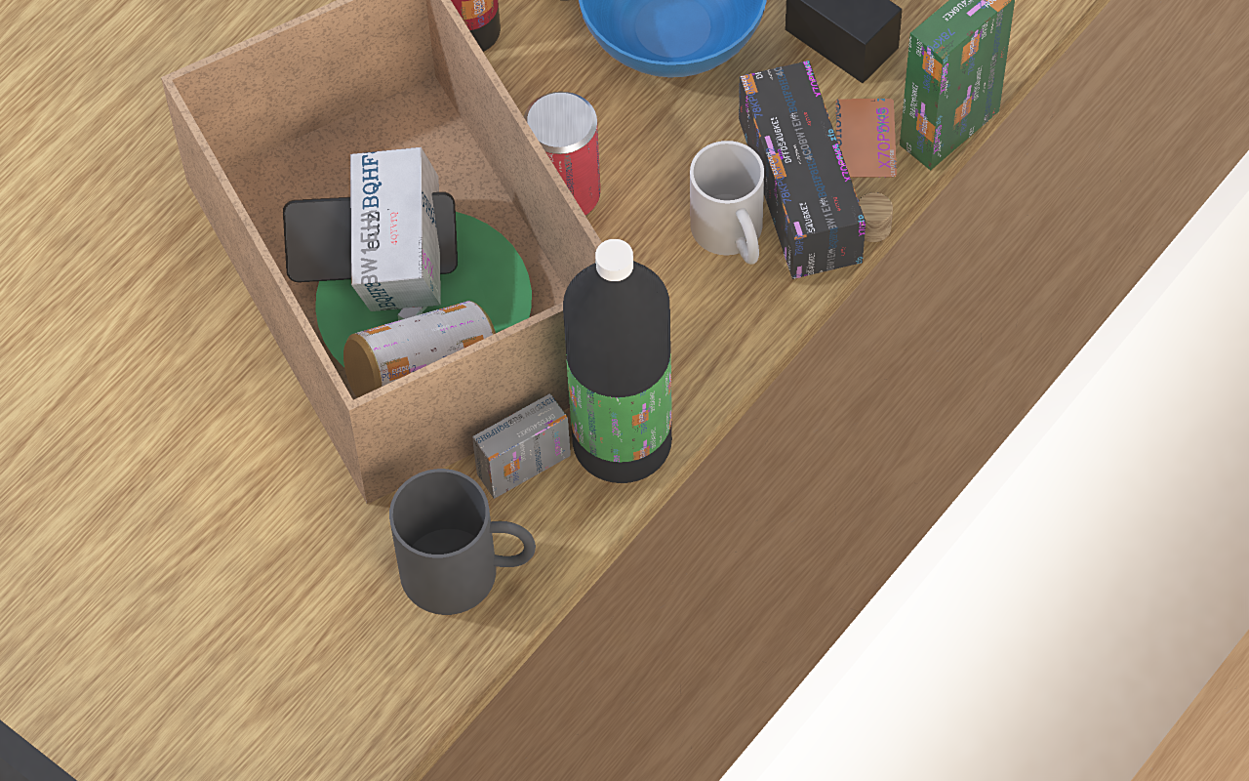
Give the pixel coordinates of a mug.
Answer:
(727, 199)

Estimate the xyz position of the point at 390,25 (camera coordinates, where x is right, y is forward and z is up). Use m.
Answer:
(-0.212, 3.029, 0.330)

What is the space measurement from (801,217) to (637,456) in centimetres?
27.0

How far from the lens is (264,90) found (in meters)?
3.013

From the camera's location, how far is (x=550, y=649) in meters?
3.861

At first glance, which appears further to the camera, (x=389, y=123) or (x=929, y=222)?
(x=929, y=222)

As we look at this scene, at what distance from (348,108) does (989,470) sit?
3.038 ft

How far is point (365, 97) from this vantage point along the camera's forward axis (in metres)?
3.100

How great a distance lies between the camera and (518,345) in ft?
9.251

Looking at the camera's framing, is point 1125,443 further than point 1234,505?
No

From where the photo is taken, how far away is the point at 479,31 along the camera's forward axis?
10.221ft

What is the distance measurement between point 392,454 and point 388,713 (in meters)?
0.222

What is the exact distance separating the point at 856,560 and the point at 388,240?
1.135 m

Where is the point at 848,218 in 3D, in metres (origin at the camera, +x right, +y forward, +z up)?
(0.199, 2.964, 0.153)

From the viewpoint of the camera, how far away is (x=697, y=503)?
12.959ft

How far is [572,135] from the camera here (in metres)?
2.952

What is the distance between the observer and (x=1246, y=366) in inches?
114.75

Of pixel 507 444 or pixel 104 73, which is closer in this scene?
pixel 507 444
